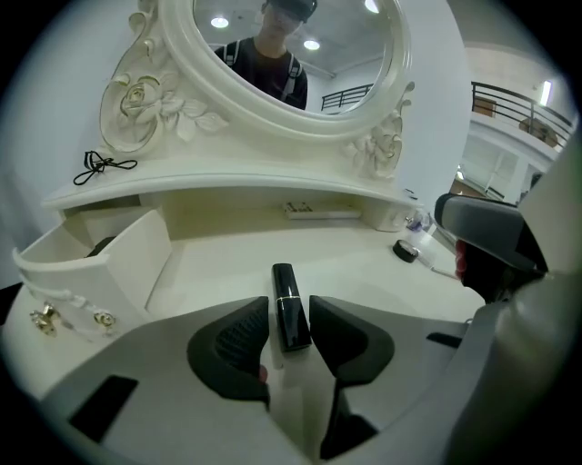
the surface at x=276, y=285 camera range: 115 mm
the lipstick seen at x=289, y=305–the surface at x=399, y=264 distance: 209 mm
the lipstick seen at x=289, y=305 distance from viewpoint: 102 mm
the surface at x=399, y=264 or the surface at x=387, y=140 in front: the surface at x=399, y=264
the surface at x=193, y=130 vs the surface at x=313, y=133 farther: the surface at x=313, y=133
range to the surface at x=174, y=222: 178 mm
